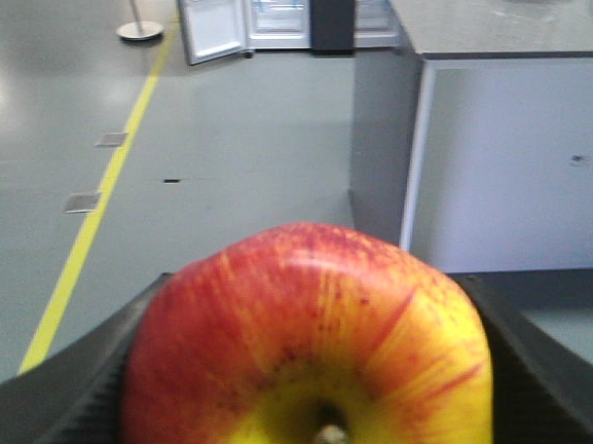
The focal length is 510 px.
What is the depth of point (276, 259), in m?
0.088
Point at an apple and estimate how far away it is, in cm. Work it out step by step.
Pixel: (310, 332)
Edges: (136, 335), (484, 335)
Size in pixels = 484 − 136 = 348 px
Actual size ≈ 6.1 cm
Distance from the camera = focal length × actual size ÷ size in pixels = 510 × 6.1 ÷ 348 = 8.9 cm
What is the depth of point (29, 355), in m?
1.443
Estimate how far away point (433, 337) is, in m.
0.084
